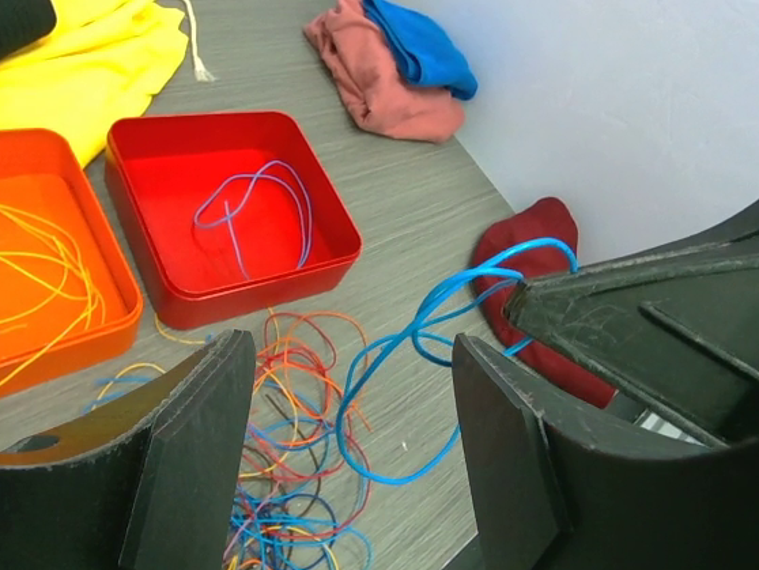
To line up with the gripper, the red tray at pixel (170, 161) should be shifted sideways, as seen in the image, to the right.
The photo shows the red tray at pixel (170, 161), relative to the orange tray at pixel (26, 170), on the right.
